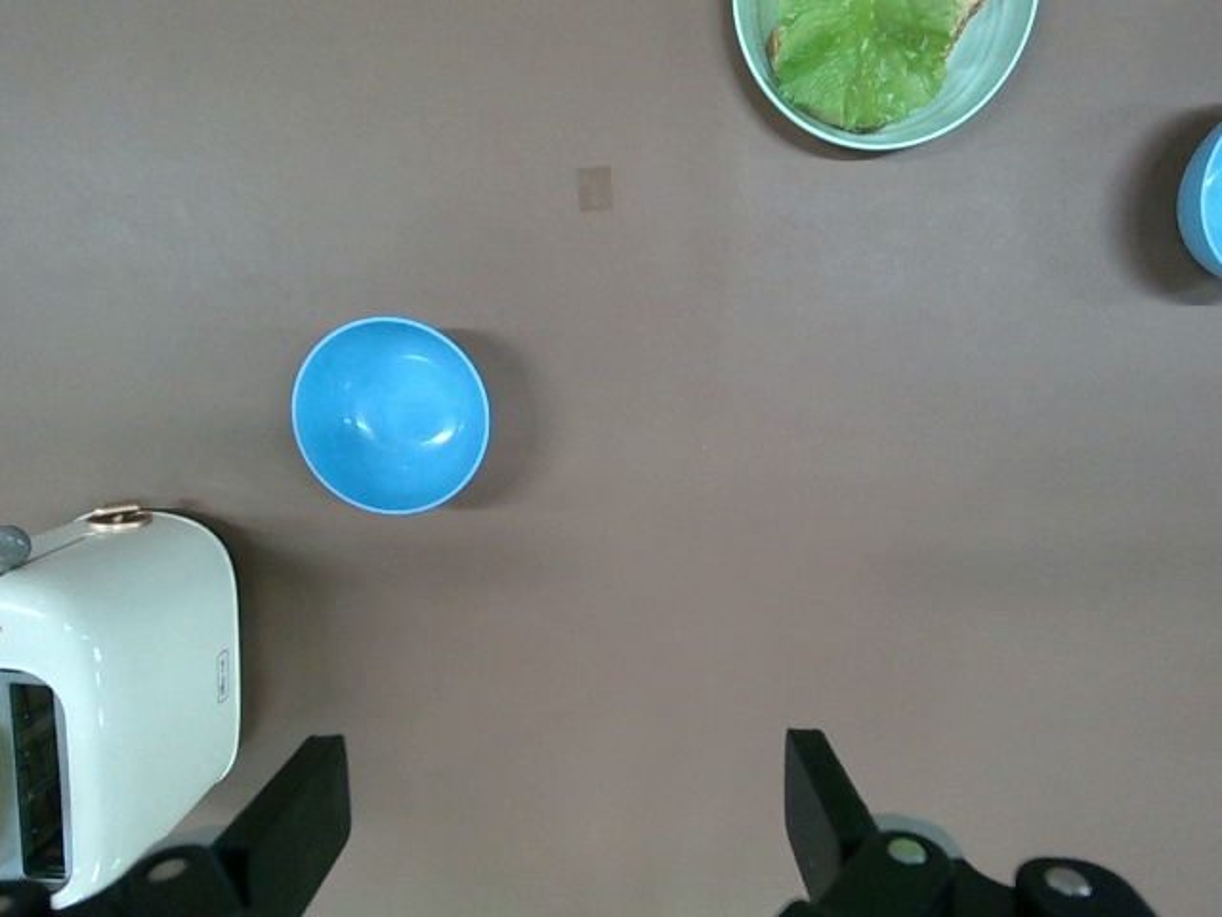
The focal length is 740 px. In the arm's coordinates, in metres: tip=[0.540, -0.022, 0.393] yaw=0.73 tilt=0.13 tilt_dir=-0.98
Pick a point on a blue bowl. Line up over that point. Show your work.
Blue bowl: at (392, 419)
Going straight down, the gripper lands at: (612, 436)
Offset right in the picture: about -0.162 m
Offset up in the picture: about 0.016 m
Picture right, in the arm's axes = (cos(yaw), sin(yaw)) = (cos(0.73), sin(0.73)) = (0.745, 0.667)
Picture up, in the arm's axes = (-sin(yaw), cos(yaw)) = (-0.667, 0.745)
Move = offset right * picture right + offset up * picture up = -0.162 * (0.745, 0.667) + 0.016 * (-0.667, 0.745) = (-0.131, -0.096) m
New position = tip + move = (0.540, -0.022) + (-0.131, -0.096) = (0.409, -0.118) m
Length of the move = sqrt((-0.131)^2 + (-0.096)^2) = 0.162 m
Lined up before moving (within 0.02 m)? 0.162 >= 0.02, so no
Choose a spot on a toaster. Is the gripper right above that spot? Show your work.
Toaster: at (121, 688)
Going straight down, the gripper lands at: (612, 436)
Offset right in the picture: about -0.298 m
Offset up in the picture: about -0.126 m
Picture right, in the arm's axes = (cos(yaw), sin(yaw)) = (cos(0.73), sin(0.73)) = (0.745, 0.667)
Picture up, in the arm's axes = (-sin(yaw), cos(yaw)) = (-0.667, 0.745)
Move = offset right * picture right + offset up * picture up = -0.298 * (0.745, 0.667) + (-0.126) * (-0.667, 0.745) = (-0.138, -0.293) m
New position = tip + move = (0.540, -0.022) + (-0.138, -0.293) = (0.402, -0.315) m
Length of the move = sqrt((-0.138)^2 + (-0.293)^2) = 0.324 m
Lined up (within 0.02 m)? 0.324 >= 0.02, so no
